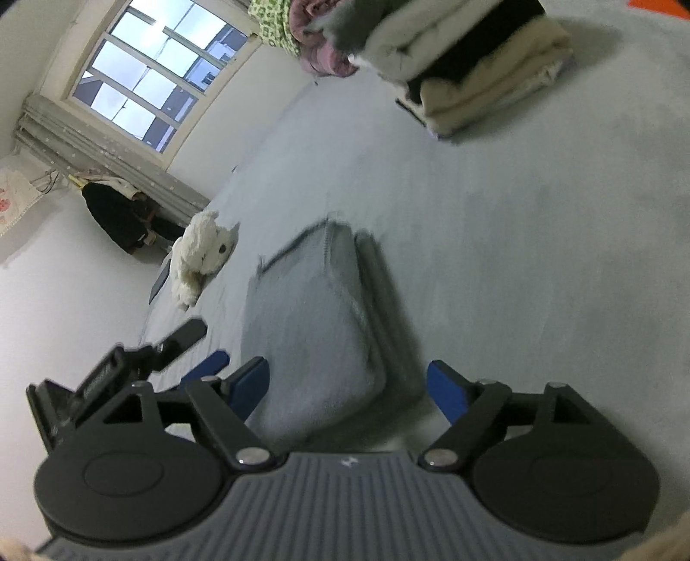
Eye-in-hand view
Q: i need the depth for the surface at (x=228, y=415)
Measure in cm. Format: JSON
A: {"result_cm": 7.1}
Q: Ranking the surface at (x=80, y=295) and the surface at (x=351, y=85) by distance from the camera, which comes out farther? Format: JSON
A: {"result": "surface at (x=80, y=295)"}
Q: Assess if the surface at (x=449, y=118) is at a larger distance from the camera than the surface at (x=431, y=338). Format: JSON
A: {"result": true}
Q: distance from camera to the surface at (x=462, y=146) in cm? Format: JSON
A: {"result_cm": 27.2}
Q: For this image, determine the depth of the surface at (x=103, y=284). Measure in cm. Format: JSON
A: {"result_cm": 184.0}
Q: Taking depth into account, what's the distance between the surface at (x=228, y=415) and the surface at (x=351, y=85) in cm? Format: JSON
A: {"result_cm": 83.2}
